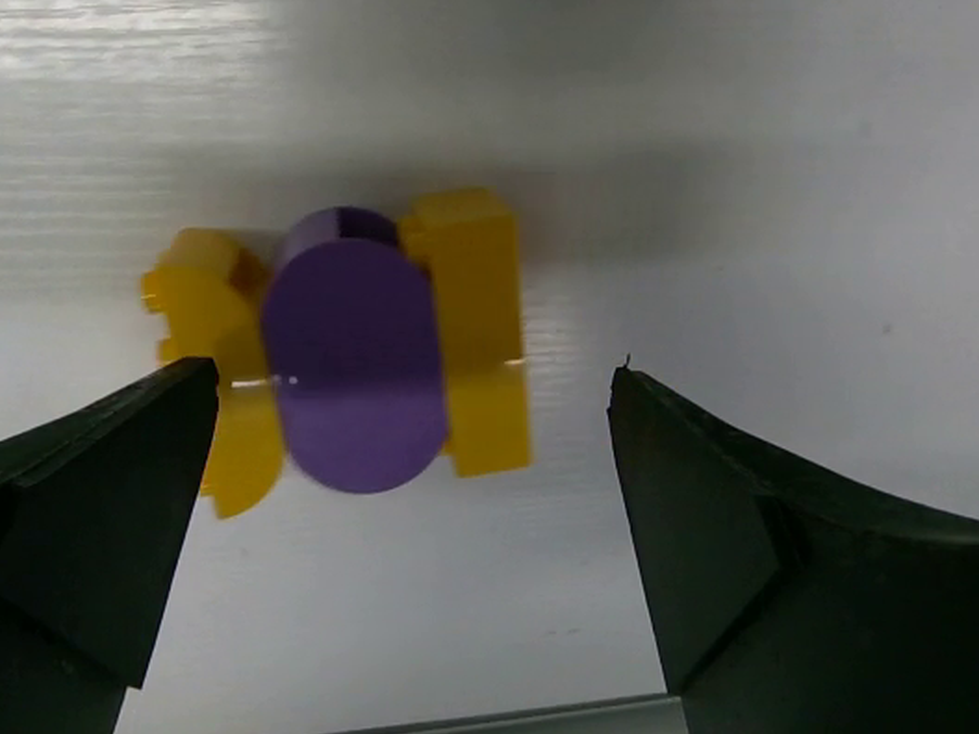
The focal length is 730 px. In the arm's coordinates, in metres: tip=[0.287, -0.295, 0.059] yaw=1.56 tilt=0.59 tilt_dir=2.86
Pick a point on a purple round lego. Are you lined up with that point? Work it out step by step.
Purple round lego: pixel (356, 367)
Spot straight below the gripper: (400, 356)
Gap right in the picture ≈ -0.010 m
Gap up in the picture ≈ -0.002 m
Picture right, in the arm's axes = (cos(yaw), sin(yaw)) = (cos(1.56), sin(1.56)) = (0.011, 1.000)
Picture up, in the arm's axes = (-sin(yaw), cos(yaw)) = (-1.000, 0.011)
Move = gap right × picture right + gap up × picture up = -0.010 × (0.011, 1.000) + (-0.002) × (-1.000, 0.011) = (0.002, -0.010) m
New position = tip + move = (0.287, -0.295) + (0.002, -0.010) = (0.289, -0.305) m
Distance to move = √(0.002² + (-0.010)²) = 0.010 m
Lined up (within 0.02 m)? 0.010 < 0.02, so yes
